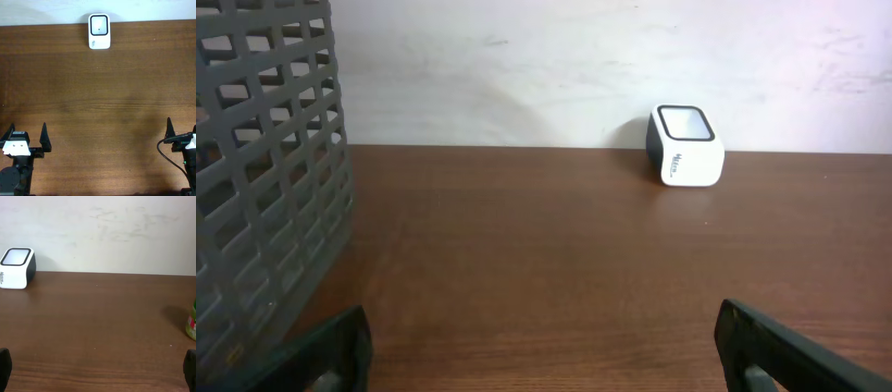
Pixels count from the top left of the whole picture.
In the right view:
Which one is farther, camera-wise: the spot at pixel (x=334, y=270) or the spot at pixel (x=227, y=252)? I'd go with the spot at pixel (x=334, y=270).
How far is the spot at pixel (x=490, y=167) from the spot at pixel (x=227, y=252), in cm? 37.0 cm or so.
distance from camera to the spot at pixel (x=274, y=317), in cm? Roughly 24.4 cm from the viewpoint.
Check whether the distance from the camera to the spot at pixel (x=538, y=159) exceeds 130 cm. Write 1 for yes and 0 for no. 0
